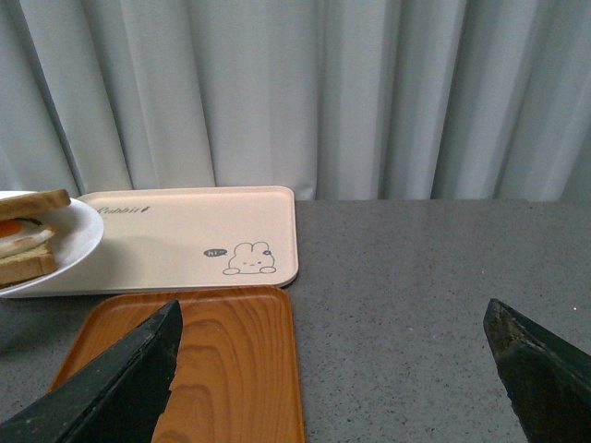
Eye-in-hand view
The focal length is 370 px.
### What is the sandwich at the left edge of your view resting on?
A white plate

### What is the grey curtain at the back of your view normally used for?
It is normally used to block light or give privacy.

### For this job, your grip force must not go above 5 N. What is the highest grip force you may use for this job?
5 N

### Where along the depth axis is the orange-brown wood-grain tray @ [231, 365], counting from the camera (cm)? Reply in plain English.
In camera coordinates, the orange-brown wood-grain tray @ [231, 365] has a depth of 35.0 cm.

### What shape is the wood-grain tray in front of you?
It is rectangular with rounded corners.

